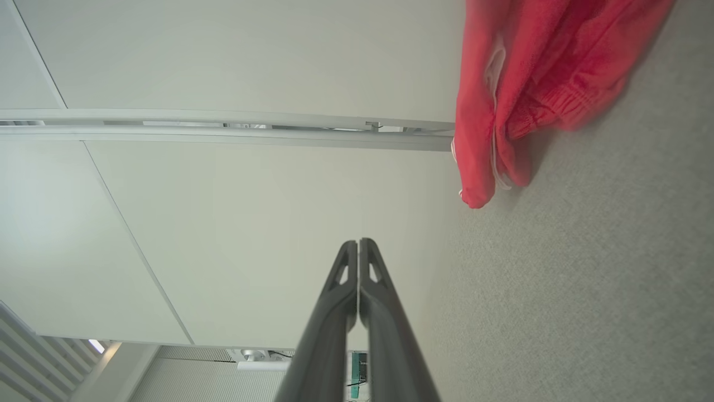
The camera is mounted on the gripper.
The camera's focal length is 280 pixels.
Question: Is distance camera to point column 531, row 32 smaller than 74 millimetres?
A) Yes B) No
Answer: B

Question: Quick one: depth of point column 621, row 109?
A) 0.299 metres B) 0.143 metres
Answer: B

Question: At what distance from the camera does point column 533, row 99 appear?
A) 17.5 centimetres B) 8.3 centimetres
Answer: A

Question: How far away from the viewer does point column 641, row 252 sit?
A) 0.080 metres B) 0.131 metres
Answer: B

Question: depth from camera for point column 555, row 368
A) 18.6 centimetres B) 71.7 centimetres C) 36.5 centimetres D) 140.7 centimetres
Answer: A

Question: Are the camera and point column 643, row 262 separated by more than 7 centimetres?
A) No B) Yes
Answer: B

